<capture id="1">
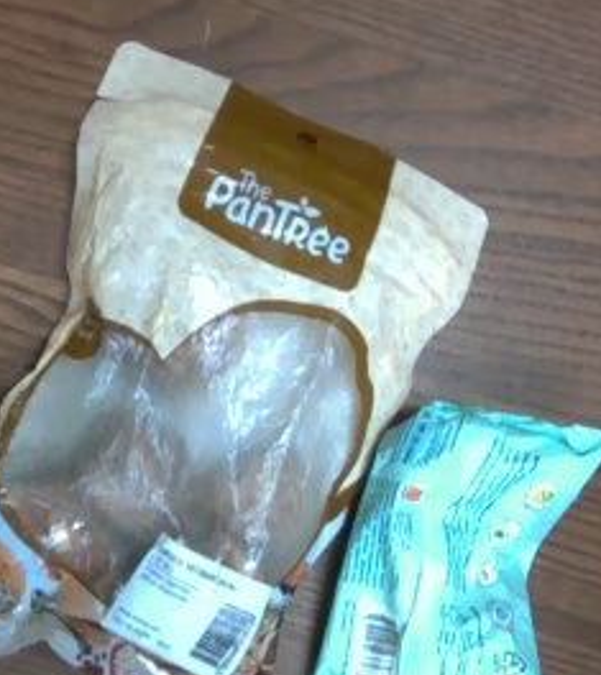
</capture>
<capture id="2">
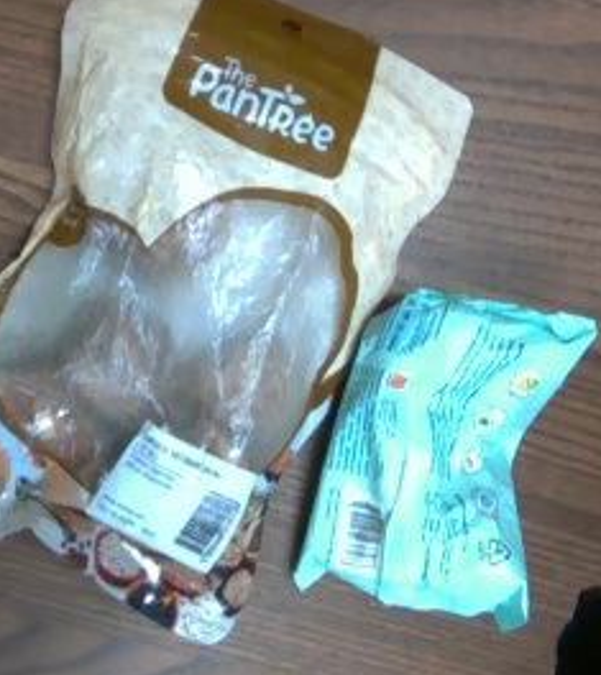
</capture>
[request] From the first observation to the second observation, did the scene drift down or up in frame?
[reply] up
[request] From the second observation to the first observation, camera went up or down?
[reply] up
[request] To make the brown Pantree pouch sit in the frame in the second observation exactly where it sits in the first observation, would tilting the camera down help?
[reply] no
